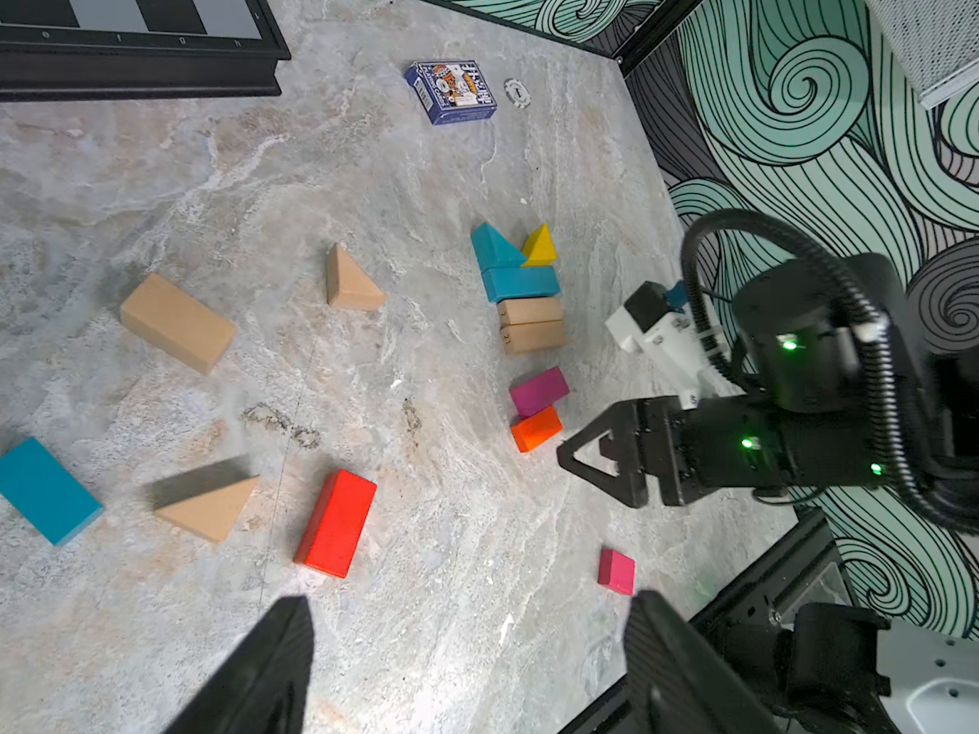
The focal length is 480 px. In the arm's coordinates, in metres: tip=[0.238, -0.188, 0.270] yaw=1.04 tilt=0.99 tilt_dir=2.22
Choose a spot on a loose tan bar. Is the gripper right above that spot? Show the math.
Loose tan bar: pixel (177, 322)
Where the gripper would land: (255, 581)
Error right in the picture: about -0.074 m
Error up in the picture: about 0.138 m
Picture right, in the arm's axes = (cos(yaw), sin(yaw)) = (cos(1.04), sin(1.04)) = (0.506, 0.862)
Picture up, in the arm's axes = (-sin(yaw), cos(yaw)) = (-0.862, 0.506)
Move = error right * picture right + error up * picture up = -0.074 * (0.506, 0.862) + 0.138 * (-0.862, 0.506) = (-0.156, 0.006) m
New position = tip + move = (0.238, -0.188) + (-0.156, 0.006) = (0.082, -0.182) m
Distance to move = sqrt((-0.156)^2 + 0.006^2) = 0.156 m
Lined up (within 0.02 m)? 0.156 >= 0.02, so no
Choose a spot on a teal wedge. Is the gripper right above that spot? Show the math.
Teal wedge: pixel (495, 247)
Where the gripper would land: (255, 581)
Error right in the picture: about 0.168 m
Error up in the picture: about 0.273 m
Picture right, in the arm's axes = (cos(yaw), sin(yaw)) = (cos(1.04), sin(1.04)) = (0.506, 0.862)
Picture up, in the arm's axes = (-sin(yaw), cos(yaw)) = (-0.862, 0.506)
Move = error right * picture right + error up * picture up = 0.168 * (0.506, 0.862) + 0.273 * (-0.862, 0.506) = (-0.150, 0.283) m
New position = tip + move = (0.238, -0.188) + (-0.150, 0.283) = (0.088, 0.095) m
Distance to move = sqrt((-0.150)^2 + 0.283^2) = 0.320 m
Lined up (within 0.02 m)? 0.320 >= 0.02, so no
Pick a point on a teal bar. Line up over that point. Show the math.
Teal bar: pixel (41, 491)
Where the gripper would land: (255, 581)
Error right in the picture: about -0.114 m
Error up in the picture: about 0.041 m
Picture right, in the arm's axes = (cos(yaw), sin(yaw)) = (cos(1.04), sin(1.04)) = (0.506, 0.862)
Picture up, in the arm's axes = (-sin(yaw), cos(yaw)) = (-0.862, 0.506)
Move = error right * picture right + error up * picture up = -0.114 * (0.506, 0.862) + 0.041 * (-0.862, 0.506) = (-0.093, -0.078) m
New position = tip + move = (0.238, -0.188) + (-0.093, -0.078) = (0.145, -0.266) m
Distance to move = sqrt((-0.093)^2 + (-0.078)^2) = 0.121 m
Lined up before the move (within 0.02 m)? 0.121 >= 0.02, so no
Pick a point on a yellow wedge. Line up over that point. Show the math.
Yellow wedge: pixel (539, 247)
Where the gripper would land: (255, 581)
Error right in the picture: about 0.220 m
Error up in the picture: about 0.289 m
Picture right, in the arm's axes = (cos(yaw), sin(yaw)) = (cos(1.04), sin(1.04)) = (0.506, 0.862)
Picture up, in the arm's axes = (-sin(yaw), cos(yaw)) = (-0.862, 0.506)
Move = error right * picture right + error up * picture up = 0.220 * (0.506, 0.862) + 0.289 * (-0.862, 0.506) = (-0.138, 0.336) m
New position = tip + move = (0.238, -0.188) + (-0.138, 0.336) = (0.100, 0.148) m
Distance to move = sqrt((-0.138)^2 + 0.336^2) = 0.363 m
Lined up before the move (within 0.02 m)? 0.363 >= 0.02, so no
